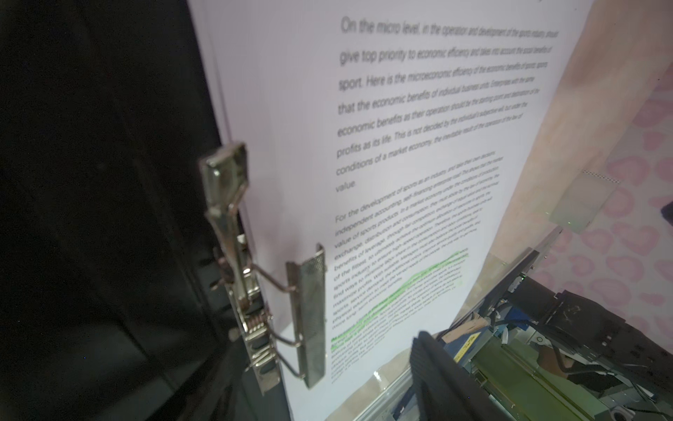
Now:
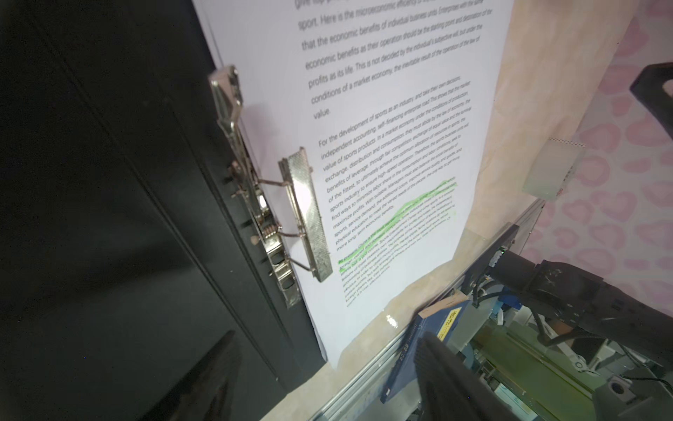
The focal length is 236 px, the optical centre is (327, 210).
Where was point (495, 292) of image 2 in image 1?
[510, 319]
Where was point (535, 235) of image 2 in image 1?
[550, 259]
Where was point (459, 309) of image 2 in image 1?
[477, 334]
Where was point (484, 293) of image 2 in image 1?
[498, 315]
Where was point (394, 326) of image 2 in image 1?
hidden
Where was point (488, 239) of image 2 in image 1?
[508, 264]
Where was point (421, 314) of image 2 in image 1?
[443, 338]
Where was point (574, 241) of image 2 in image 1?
[589, 269]
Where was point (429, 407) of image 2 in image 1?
on the gripper
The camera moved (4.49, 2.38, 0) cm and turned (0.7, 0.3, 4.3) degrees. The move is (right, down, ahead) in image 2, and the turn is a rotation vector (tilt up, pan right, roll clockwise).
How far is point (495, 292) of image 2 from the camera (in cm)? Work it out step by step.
Match in image 1: (510, 319)
Lens distortion: small
With the camera's turn undone = (510, 319) rotated by (-0.7, -0.3, -4.3) degrees = (517, 308)
Shift in x = 517 - 495 = 22 px
Pixels from centre = 517 - 327 = 190 px
Depth = (focal length × move right - pixels from centre × move ahead) / shift = (236 × 4.49 - 190 × 0) / 22 = (1059.64 - 0) / 22 = 1059.64 / 22 = 48.2 cm
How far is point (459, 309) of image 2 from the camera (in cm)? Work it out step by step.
Match in image 1: (477, 334)
Lens distortion: small, but non-square pixels can throw off triangulation
Estimated depth ≈ 40.0 cm
